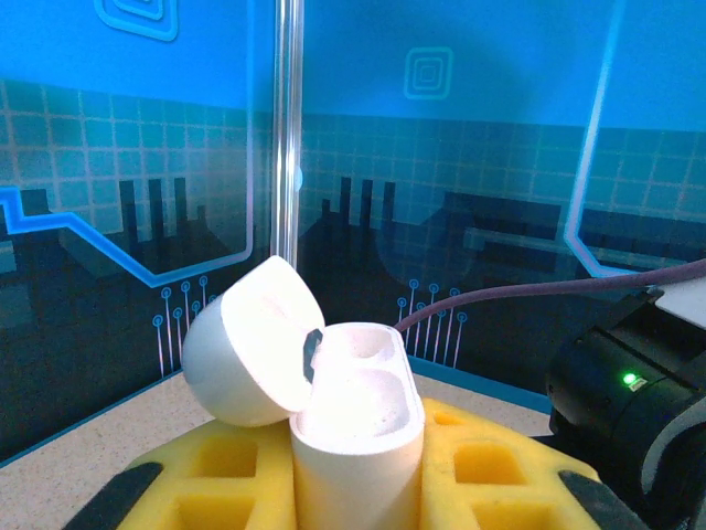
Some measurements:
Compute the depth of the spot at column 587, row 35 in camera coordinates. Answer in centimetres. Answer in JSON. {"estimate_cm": 55.8}
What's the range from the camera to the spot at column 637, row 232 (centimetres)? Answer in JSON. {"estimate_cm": 57.9}
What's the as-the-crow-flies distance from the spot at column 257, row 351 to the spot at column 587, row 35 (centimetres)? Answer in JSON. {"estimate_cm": 67.0}
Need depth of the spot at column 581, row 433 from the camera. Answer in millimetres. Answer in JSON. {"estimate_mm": 200}
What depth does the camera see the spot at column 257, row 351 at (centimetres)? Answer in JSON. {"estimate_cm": 6.1}
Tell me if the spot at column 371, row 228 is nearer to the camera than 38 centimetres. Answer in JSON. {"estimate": false}
